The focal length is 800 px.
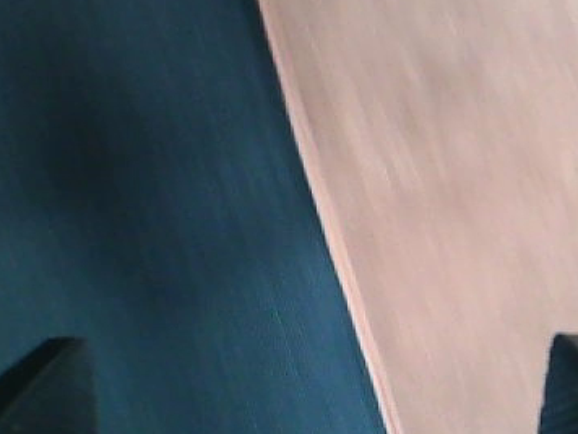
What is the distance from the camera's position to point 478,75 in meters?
0.22

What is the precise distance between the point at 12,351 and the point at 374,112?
0.373ft

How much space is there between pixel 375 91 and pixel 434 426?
10.1 centimetres

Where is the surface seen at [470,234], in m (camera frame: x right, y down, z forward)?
(0.052, 0.005, 0.228)

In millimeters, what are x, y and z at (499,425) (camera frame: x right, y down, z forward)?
(63, 62, 243)

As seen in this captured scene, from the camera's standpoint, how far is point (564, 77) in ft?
0.72

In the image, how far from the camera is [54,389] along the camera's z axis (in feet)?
0.34

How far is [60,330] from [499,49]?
13.9 cm

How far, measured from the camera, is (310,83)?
0.689ft

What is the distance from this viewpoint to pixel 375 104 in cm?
21.4

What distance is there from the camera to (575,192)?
229mm

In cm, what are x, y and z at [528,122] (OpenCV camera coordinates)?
(6.7, -2.6, 22.2)

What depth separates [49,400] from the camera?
10.3 cm

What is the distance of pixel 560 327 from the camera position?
0.24 metres

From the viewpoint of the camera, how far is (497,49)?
21.6 cm
